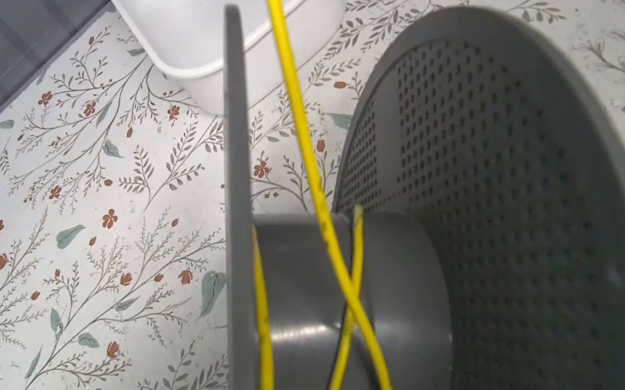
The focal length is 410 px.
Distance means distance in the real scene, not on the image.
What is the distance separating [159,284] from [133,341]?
0.145ft

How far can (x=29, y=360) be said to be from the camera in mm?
296

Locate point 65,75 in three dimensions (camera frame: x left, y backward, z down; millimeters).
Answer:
(275, -443, -125)

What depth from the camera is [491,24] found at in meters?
0.111

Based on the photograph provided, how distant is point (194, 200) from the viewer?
0.326 metres

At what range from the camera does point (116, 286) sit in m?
0.308

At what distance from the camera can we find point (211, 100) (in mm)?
327

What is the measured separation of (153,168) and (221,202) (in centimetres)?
8.1

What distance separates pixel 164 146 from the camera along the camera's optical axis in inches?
14.17

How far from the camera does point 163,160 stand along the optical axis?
0.353m

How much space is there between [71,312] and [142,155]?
14.3 cm

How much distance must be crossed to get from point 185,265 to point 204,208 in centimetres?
4.6

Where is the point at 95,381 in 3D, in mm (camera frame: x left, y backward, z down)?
(164, -275, 131)

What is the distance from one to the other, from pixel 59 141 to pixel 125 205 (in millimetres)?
129

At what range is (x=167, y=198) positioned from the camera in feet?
1.095

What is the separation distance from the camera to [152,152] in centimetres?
36.1

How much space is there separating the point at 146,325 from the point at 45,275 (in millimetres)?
125

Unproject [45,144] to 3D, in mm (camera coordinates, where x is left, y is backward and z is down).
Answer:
(280, -404, -51)
